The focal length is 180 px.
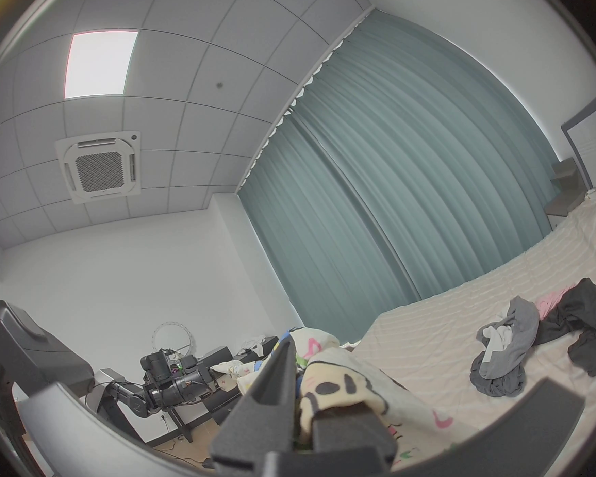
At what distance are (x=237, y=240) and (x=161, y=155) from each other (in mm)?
1526

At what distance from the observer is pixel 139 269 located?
1793mm

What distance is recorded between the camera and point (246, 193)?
2847 millimetres

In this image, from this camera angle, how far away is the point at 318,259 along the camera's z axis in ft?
6.725

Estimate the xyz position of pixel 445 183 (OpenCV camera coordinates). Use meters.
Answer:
(1.138, -0.433, 1.084)

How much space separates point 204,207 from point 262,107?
1946 mm

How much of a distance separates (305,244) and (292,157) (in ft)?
3.564

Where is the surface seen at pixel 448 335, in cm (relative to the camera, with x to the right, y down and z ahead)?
(70.8, 44.7, 59.5)

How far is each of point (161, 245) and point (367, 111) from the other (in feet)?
9.848

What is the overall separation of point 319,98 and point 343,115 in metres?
0.407

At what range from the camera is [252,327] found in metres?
2.274

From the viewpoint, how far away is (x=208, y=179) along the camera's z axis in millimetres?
2402

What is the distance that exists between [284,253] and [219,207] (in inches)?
51.82

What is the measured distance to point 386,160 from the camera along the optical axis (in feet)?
4.474

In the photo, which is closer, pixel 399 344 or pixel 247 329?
pixel 399 344

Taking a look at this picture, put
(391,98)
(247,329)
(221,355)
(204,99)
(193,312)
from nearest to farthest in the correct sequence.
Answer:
(391,98) → (204,99) → (221,355) → (193,312) → (247,329)

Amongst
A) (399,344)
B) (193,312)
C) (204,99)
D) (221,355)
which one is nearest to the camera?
(399,344)

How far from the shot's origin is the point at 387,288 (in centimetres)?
153.7

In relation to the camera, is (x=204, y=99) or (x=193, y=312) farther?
(x=193, y=312)

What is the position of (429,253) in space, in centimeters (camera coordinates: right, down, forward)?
(109.3, 11.9, 124.9)

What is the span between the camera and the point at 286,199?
2.239 metres

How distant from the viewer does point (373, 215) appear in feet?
5.055
